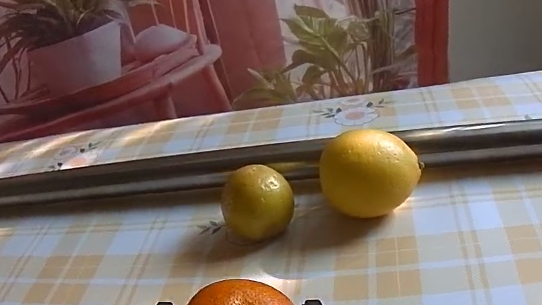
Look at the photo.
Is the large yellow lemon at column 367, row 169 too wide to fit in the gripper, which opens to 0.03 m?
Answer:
yes
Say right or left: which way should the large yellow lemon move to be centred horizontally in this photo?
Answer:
left
